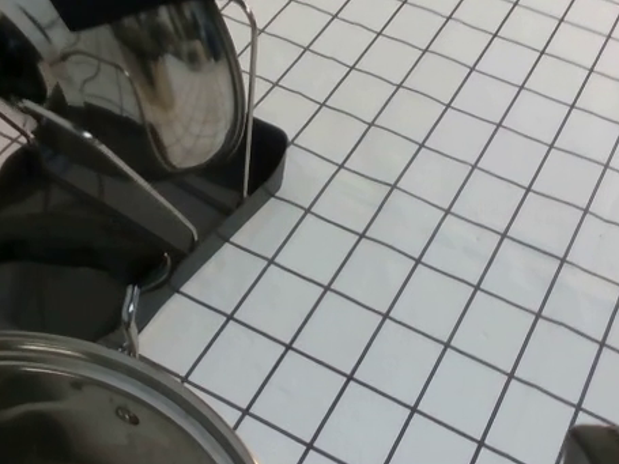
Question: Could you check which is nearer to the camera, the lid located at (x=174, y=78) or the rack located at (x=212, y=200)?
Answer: the lid

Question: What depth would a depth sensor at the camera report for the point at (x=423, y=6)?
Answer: about 689 mm

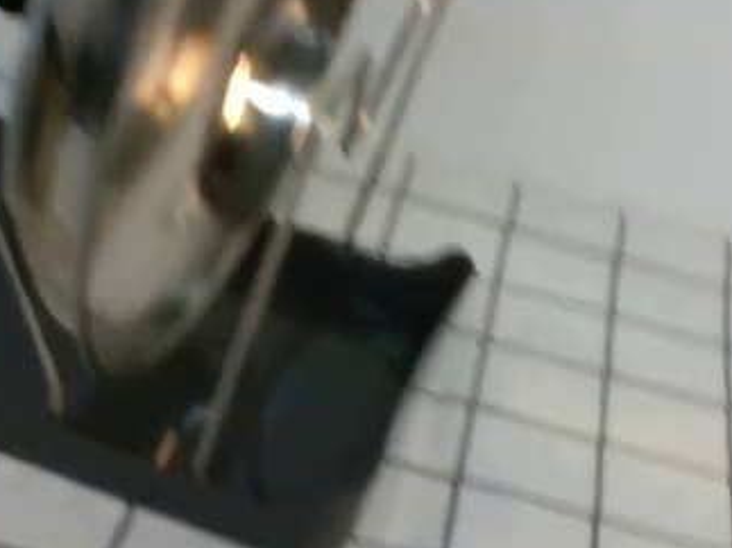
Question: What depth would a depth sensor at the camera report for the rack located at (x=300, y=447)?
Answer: about 446 mm

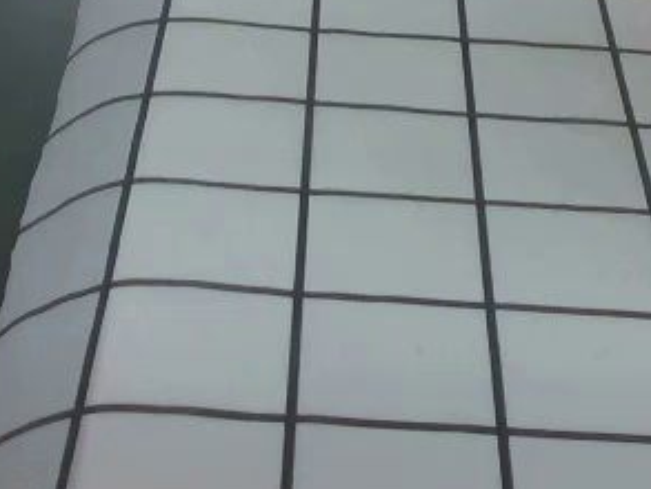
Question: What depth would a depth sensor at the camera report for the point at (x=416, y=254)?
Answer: about 342 mm

